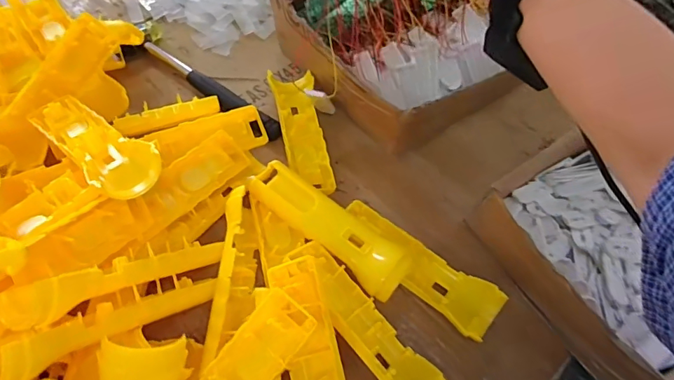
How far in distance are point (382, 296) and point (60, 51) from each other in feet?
1.239

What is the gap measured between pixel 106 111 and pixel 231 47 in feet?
0.588

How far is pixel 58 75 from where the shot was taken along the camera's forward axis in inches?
17.10

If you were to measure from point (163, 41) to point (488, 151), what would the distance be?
1.368 ft

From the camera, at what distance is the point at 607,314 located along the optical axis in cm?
38.4

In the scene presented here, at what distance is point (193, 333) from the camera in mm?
384

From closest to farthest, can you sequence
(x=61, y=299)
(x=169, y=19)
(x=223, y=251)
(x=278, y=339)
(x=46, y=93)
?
1. (x=61, y=299)
2. (x=278, y=339)
3. (x=223, y=251)
4. (x=46, y=93)
5. (x=169, y=19)

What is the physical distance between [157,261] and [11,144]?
0.671 feet

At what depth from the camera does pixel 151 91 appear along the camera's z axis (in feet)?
1.736

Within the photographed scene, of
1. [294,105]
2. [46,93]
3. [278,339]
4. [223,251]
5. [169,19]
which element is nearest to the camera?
[278,339]

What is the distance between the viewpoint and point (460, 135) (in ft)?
1.677

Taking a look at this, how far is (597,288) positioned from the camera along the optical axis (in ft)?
1.294

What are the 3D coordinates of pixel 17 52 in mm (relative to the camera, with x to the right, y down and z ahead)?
(-320, -138, 455)

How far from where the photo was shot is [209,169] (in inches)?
16.74

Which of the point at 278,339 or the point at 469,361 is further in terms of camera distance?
the point at 469,361

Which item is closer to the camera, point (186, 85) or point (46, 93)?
point (46, 93)

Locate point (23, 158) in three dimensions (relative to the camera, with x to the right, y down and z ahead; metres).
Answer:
(-0.292, -0.030, 0.425)

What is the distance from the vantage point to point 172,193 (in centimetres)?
40.2

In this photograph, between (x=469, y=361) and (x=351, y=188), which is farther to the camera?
(x=351, y=188)

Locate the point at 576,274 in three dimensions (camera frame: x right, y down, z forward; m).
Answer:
(0.208, 0.073, 0.395)

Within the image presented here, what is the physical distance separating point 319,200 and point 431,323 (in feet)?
0.484

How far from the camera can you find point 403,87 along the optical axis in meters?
0.473

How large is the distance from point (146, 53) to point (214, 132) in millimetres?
201
